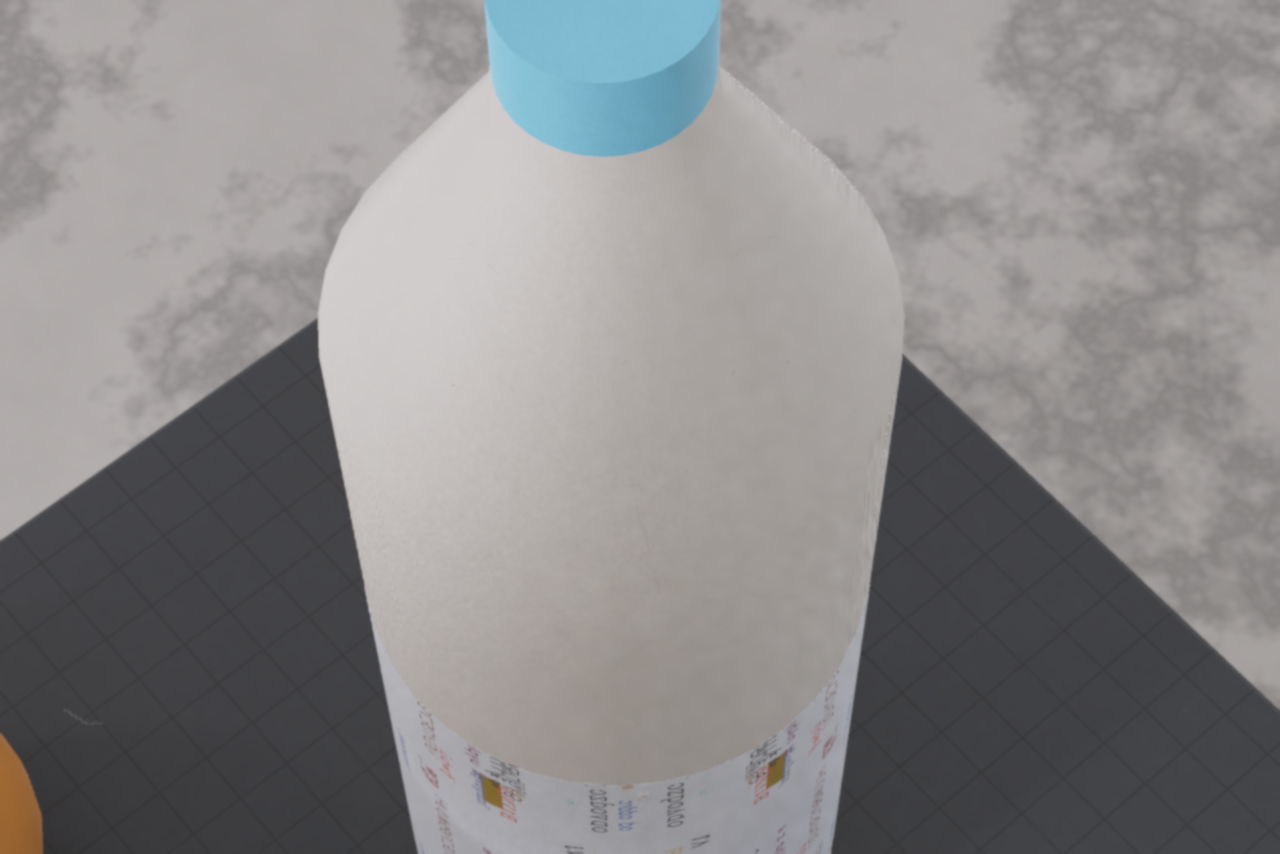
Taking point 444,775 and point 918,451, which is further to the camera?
point 918,451

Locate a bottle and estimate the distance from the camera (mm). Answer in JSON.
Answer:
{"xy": [614, 445], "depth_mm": 397}

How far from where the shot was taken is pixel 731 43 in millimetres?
1715

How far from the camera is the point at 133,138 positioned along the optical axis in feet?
5.521

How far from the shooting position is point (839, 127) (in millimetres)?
1684

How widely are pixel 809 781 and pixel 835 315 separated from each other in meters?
0.135

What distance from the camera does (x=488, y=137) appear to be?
0.383 m

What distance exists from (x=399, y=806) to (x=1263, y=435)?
1.023m

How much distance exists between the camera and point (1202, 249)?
1.641m

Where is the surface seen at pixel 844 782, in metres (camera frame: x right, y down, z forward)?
(0.046, 0.080, 0.643)

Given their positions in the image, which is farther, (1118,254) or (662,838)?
(1118,254)

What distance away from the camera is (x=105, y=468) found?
2.247 feet

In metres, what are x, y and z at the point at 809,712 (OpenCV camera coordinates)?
(0.029, 0.048, 0.486)

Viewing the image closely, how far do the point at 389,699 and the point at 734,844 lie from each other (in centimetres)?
6.7

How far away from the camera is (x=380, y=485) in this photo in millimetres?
418

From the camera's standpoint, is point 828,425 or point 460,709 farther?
point 460,709

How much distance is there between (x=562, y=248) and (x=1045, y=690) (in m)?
0.303

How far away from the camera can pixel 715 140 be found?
38.1cm
